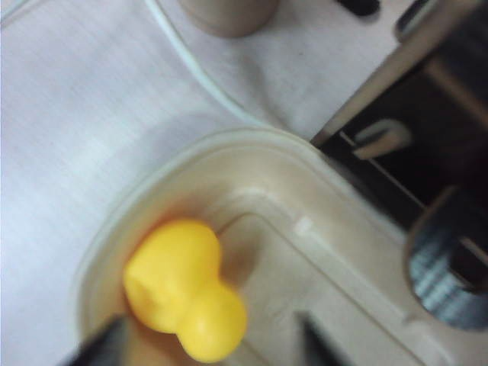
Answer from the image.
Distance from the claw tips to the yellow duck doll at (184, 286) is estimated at four centimetres.
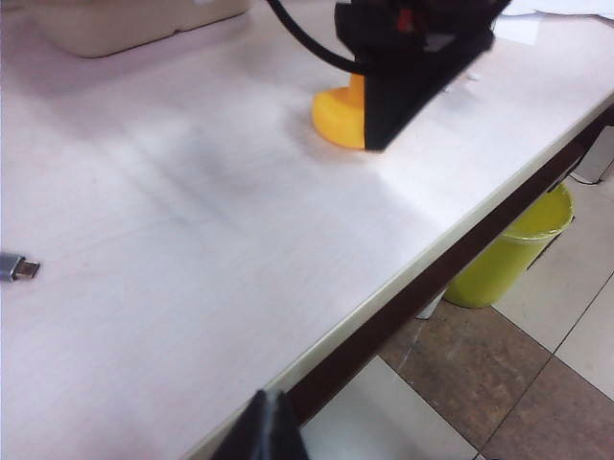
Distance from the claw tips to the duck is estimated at eighteen centimetres.
